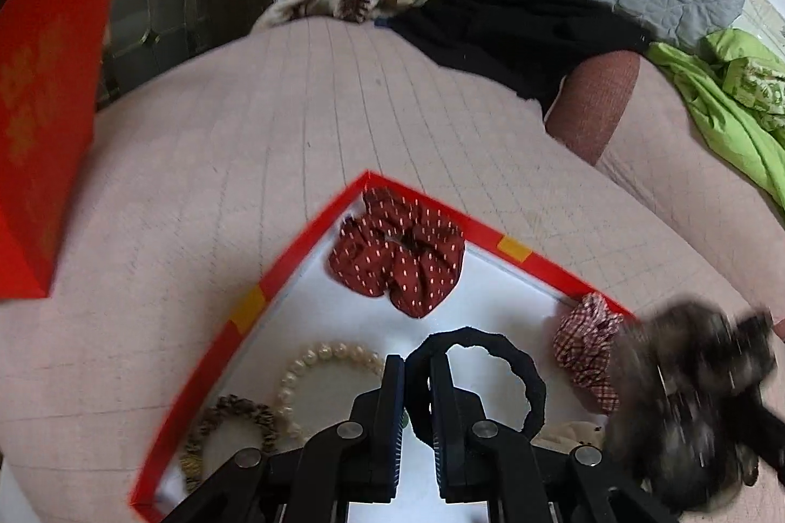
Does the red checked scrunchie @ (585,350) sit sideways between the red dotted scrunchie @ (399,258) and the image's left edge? No.
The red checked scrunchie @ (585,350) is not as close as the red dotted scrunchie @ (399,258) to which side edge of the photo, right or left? Left.
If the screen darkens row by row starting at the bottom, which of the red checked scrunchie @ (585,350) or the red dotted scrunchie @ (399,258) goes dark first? The red checked scrunchie.
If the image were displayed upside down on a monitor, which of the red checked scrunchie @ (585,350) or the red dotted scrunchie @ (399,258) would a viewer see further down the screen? The red dotted scrunchie.
